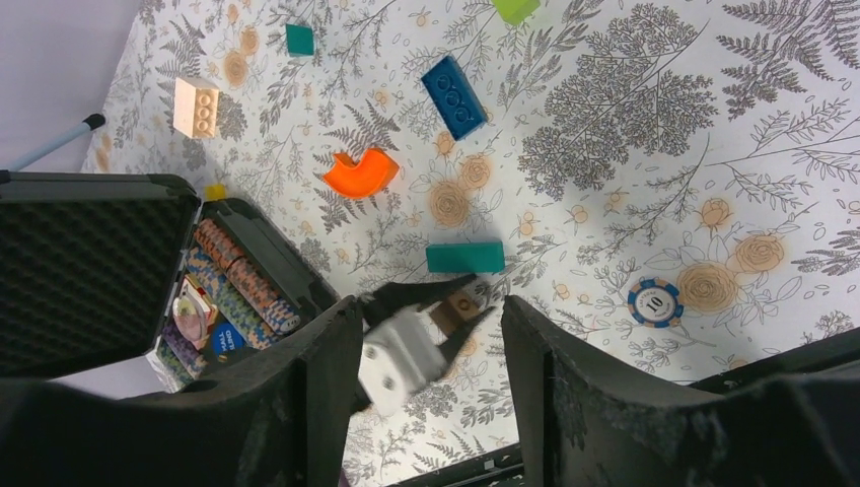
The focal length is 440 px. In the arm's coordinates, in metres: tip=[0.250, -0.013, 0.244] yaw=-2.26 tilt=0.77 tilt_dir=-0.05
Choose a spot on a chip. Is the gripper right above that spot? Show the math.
Chip: pixel (655, 304)
Spot straight below the gripper: (588, 198)
Gap right in the image ≈ 0.058 m
Gap up in the image ≈ -0.079 m
Image right, in the arm's axes = (cos(yaw), sin(yaw)) = (cos(-2.26), sin(-2.26)) = (-0.636, -0.772)
Image up, in the arm's axes = (-sin(yaw), cos(yaw)) = (0.772, -0.636)
Move = gap right × image right + gap up × image up = 0.058 × (-0.636, -0.772) + (-0.079) × (0.772, -0.636) = (-0.098, 0.005) m
Goal = tip + move = (0.250, -0.013) + (-0.098, 0.005) = (0.152, -0.008) m
Distance to move = √((-0.098)² + 0.005²) = 0.098 m
Lined up (within 0.02 m)? 0.098 ≥ 0.02, so no
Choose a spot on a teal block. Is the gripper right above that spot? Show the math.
Teal block: pixel (452, 258)
Spot straight below the gripper: (588, 198)
Gap right in the image ≈ -0.116 m
Gap up in the image ≈ -0.064 m
Image right, in the arm's axes = (cos(yaw), sin(yaw)) = (cos(-2.26), sin(-2.26)) = (-0.636, -0.772)
Image up, in the arm's axes = (-sin(yaw), cos(yaw)) = (0.772, -0.636)
Move = gap right × image right + gap up × image up = -0.116 × (-0.636, -0.772) + (-0.064) × (0.772, -0.636) = (0.024, 0.130) m
Goal = tip + move = (0.250, -0.013) + (0.024, 0.130) = (0.274, 0.117) m
Distance to move = √(0.024² + 0.130²) = 0.132 m
Lined up (within 0.02 m)? 0.132 ≥ 0.02, so no
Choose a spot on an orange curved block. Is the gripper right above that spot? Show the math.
Orange curved block: pixel (359, 180)
Spot straight below the gripper: (588, 198)
Gap right in the image ≈ -0.221 m
Gap up in the image ≈ 0.004 m
Image right, in the arm's axes = (cos(yaw), sin(yaw)) = (cos(-2.26), sin(-2.26)) = (-0.636, -0.772)
Image up, in the arm's axes = (-sin(yaw), cos(yaw)) = (0.772, -0.636)
Move = gap right × image right + gap up × image up = -0.221 × (-0.636, -0.772) + 0.004 × (0.772, -0.636) = (0.144, 0.168) m
Goal = tip + move = (0.250, -0.013) + (0.144, 0.168) = (0.394, 0.155) m
Distance to move = √(0.144² + 0.168²) = 0.221 m
Lined up (within 0.02 m)? 0.221 ≥ 0.02, so no
